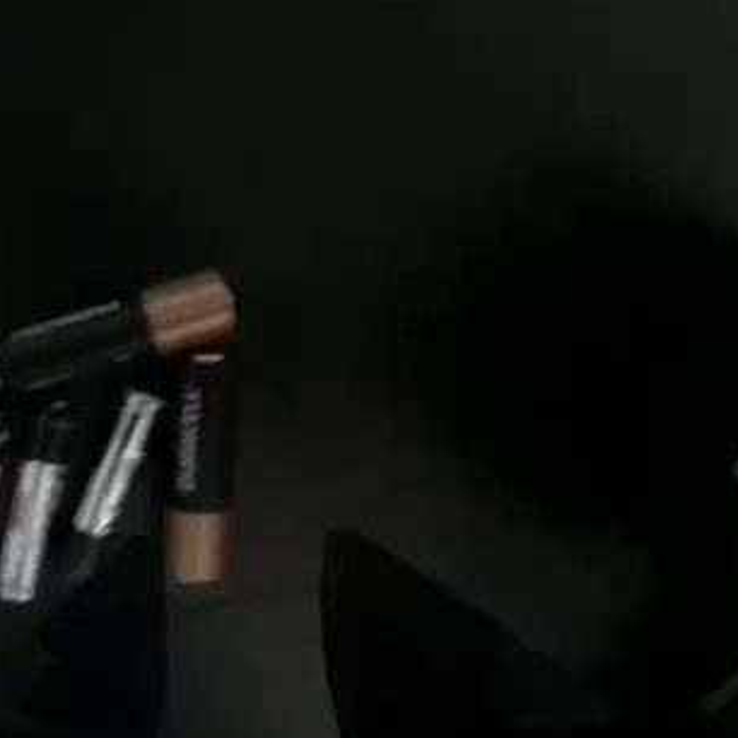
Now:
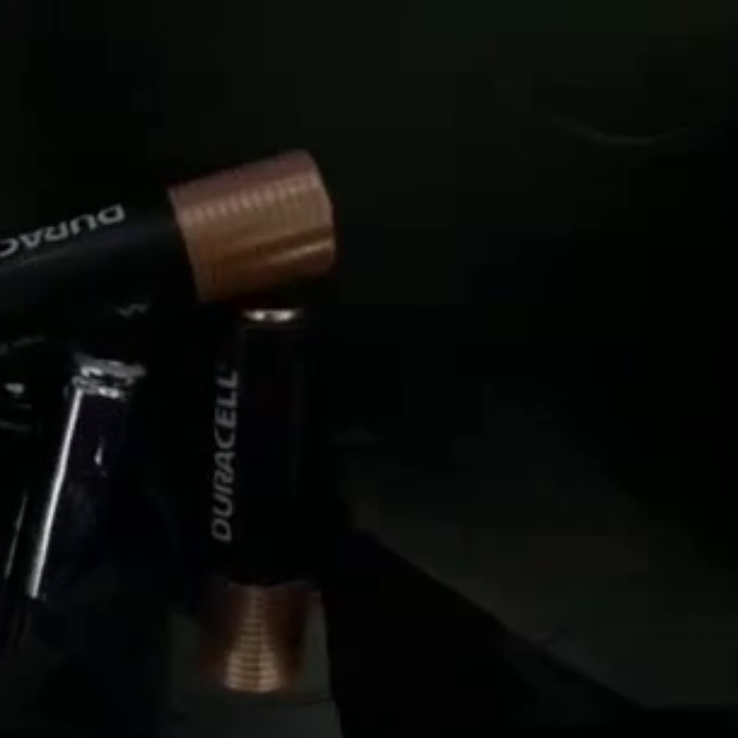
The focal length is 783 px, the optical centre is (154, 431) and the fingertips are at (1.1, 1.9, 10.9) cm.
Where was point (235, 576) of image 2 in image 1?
[179, 509]
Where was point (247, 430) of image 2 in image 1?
[202, 423]
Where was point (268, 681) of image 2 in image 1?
[205, 574]
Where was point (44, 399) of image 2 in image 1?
[80, 409]
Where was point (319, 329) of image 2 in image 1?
[227, 363]
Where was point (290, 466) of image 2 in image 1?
[210, 441]
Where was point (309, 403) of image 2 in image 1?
[222, 405]
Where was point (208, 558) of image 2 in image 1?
[164, 495]
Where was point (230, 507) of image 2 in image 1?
[193, 468]
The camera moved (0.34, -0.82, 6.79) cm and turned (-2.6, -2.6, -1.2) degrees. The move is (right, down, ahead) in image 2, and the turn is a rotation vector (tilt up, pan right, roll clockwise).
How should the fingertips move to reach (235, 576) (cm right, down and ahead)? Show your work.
Same point in image 1: (179, 509)
Lens distortion: small
Without the rotation = (179, 509) rotated by (2.6, 2.6, 1.2) degrees = (213, 474)
Shift in y = 474 − 576 = -102 px
Pixels from centre = 474 − 431 = 43 px
Depth = (focal length × move down − pixels from centre × move ahead) ÷ shift = (783 × (-0.82) − 43 × 6.79) ÷ (-102) = (-642.06 − 291.97) ÷ (-102) = -934.03 ÷ (-102) = 9.2 cm
Right of the camera = (x − centre x) × depth ÷ focal length = (235 − 154) × 9.2 ÷ 783 = 1.0 cm
Down from the camera = (y − centre y) × depth ÷ focal length = (576 − 431) × 9.2 ÷ 783 = 1.7 cm
Offset = (right, down, depth) − fingertips = (1.0, 1.7, 9.2) − (1.1, 1.9, 10.9) = (-0.1, -0.2, -1.7) cm
Between the fingers? yes
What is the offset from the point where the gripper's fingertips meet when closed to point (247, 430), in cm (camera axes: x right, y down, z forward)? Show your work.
Same point in image 1: (202, 423)
Lens distortion: small
Without the rotation = (202, 423) rotated by (2.6, 2.6, 1.2) degrees = (238, 389)
Shift in y = 389 − 430 = -41 px
Pixels from centre = 389 − 431 = -42 px
Depth = (focal length × move down − pixels from centre × move ahead) ÷ shift = (783 × (-0.82) − (-42) × 6.79) ÷ (-41) = (-642.06 − (-285.18)) ÷ (-41) = -356.88 ÷ (-41) = 8.7 cm
Right of the camera = (x − centre x) × depth ÷ focal length = (247 − 154) × 8.7 ÷ 783 = 1.0 cm
Down from the camera = (y − centre y) × depth ÷ focal length = (430 − 431) × 8.7 ÷ 783 = 0.0 cm
Offset = (right, down, depth) − fingertips = (1.0, 0.0, 8.7) − (1.1, 1.9, 10.9) = (-0.1, -1.9, -2.2) cm
Between the fingers? no
